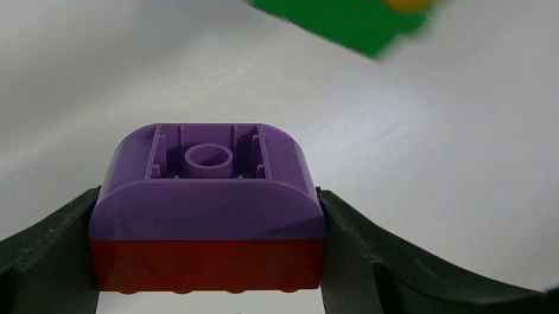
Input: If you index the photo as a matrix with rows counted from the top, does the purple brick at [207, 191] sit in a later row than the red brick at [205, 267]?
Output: no
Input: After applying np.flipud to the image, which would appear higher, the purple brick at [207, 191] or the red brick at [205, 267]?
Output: the red brick
